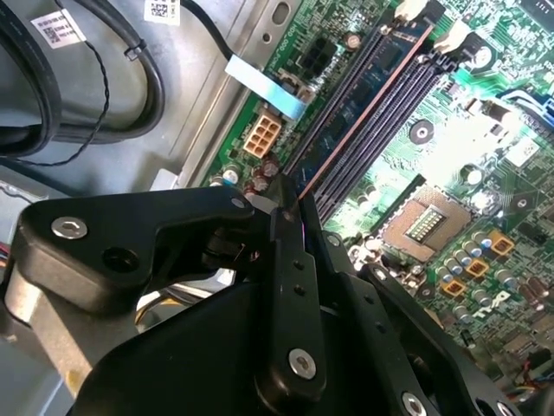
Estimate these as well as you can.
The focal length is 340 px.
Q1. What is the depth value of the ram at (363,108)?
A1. 5.9 inches.

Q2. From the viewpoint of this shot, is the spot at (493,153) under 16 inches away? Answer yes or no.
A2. Yes.

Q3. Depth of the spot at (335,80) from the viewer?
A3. 6.0 inches.

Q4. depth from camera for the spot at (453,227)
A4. 7.5 inches.

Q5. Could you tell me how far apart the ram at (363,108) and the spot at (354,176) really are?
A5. 1.4 inches.

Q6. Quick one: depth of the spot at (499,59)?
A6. 5.9 inches.

